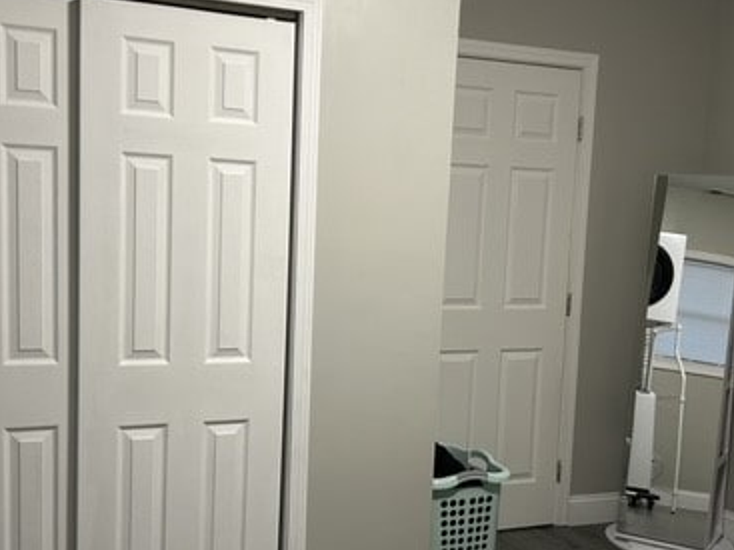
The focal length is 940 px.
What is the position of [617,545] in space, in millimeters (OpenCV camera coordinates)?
(1094, 1181, 4034)

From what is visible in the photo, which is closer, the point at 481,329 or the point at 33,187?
the point at 33,187

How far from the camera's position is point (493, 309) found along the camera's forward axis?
409cm

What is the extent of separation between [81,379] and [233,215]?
64 cm

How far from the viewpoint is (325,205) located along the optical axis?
2.90m

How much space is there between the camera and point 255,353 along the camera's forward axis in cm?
285

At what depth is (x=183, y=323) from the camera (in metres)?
2.75

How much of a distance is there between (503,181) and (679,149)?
36.7 inches

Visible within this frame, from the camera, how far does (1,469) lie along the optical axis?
2.59 m

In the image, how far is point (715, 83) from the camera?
4.41m

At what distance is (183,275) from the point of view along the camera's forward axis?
9.00 feet

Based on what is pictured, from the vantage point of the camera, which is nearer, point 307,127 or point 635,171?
point 307,127

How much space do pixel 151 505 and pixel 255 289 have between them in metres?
0.71

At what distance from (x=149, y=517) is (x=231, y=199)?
0.97 m

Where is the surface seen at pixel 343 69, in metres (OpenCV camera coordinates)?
(-0.07, -0.62, 2.89)

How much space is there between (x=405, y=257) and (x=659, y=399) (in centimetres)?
165

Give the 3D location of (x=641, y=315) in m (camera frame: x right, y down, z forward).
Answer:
(1.26, 0.19, 4.31)

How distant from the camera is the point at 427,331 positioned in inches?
121

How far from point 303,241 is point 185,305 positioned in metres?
0.40

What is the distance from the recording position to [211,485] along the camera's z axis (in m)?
2.83

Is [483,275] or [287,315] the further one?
[483,275]
